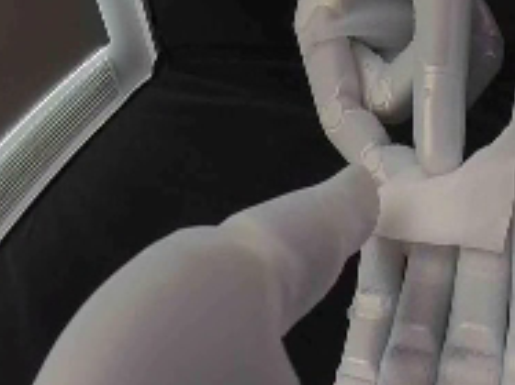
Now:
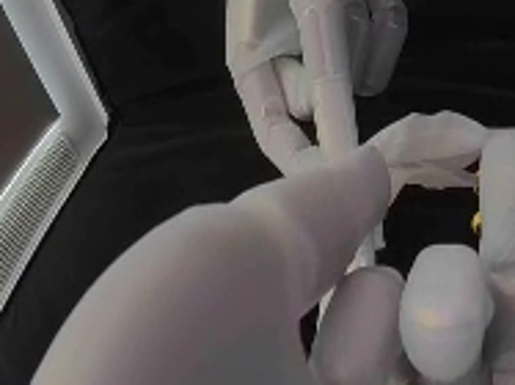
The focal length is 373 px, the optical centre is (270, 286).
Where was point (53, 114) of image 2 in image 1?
[103, 38]
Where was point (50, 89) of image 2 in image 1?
[105, 14]
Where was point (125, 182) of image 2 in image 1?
[163, 125]
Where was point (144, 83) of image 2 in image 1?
[198, 33]
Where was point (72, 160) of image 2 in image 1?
[114, 89]
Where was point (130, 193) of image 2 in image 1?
[166, 137]
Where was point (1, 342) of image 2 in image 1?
[13, 248]
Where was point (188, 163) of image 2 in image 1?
[229, 124]
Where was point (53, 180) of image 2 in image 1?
[92, 103]
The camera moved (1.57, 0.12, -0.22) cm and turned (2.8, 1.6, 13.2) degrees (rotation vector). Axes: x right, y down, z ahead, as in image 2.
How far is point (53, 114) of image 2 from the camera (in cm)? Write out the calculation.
In image 1: (103, 38)
Lens distortion: too large to triangulate
Depth ≈ 131.9 cm
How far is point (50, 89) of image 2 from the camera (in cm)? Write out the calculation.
In image 1: (105, 14)
Lens distortion: too large to triangulate
Depth ≈ 128.2 cm
